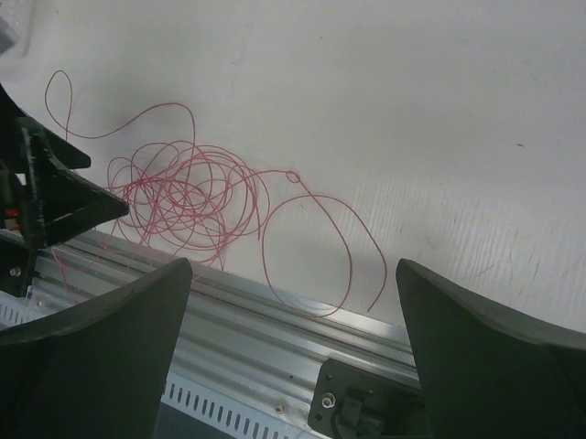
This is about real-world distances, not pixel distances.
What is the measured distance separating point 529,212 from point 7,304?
64.0 centimetres

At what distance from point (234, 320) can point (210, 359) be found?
54mm

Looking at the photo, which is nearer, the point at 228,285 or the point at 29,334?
the point at 29,334

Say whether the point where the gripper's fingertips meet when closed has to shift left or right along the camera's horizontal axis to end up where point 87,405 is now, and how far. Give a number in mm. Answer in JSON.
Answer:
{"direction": "left", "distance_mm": 43}

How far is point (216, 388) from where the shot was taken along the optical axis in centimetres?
38.3

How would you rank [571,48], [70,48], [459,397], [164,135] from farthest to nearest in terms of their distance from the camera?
[70,48] > [164,135] > [571,48] > [459,397]

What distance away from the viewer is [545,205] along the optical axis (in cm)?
29.2

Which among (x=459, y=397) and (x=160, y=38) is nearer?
(x=459, y=397)

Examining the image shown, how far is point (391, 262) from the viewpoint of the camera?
33.1 centimetres

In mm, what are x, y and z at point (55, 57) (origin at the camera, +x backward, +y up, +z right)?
(-479, 227, -324)

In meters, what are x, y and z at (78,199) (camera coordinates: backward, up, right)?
(-0.287, 0.020, -0.175)

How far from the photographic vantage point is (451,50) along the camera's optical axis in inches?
12.52

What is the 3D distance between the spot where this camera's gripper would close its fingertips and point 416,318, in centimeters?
5.3

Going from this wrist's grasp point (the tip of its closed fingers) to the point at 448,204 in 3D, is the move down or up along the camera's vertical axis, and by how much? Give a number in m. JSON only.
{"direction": "up", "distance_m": 0.035}

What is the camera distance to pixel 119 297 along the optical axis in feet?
0.319

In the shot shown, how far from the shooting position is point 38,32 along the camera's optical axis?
1.608ft

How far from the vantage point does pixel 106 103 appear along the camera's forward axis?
1.471ft

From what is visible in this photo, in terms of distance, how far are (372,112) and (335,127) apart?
37 millimetres

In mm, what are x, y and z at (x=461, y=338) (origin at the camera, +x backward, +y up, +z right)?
(-92, -30, 43)

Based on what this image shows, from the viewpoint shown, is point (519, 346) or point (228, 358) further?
point (228, 358)

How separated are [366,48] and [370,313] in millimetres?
255

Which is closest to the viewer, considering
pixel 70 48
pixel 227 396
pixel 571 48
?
pixel 571 48

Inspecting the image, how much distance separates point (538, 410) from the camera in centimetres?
6.4

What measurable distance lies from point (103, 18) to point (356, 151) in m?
0.376

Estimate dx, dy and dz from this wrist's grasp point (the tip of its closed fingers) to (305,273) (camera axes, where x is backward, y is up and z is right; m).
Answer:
(-0.208, -0.032, 0.013)

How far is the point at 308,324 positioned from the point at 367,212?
125mm

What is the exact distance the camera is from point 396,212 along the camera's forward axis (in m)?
0.330
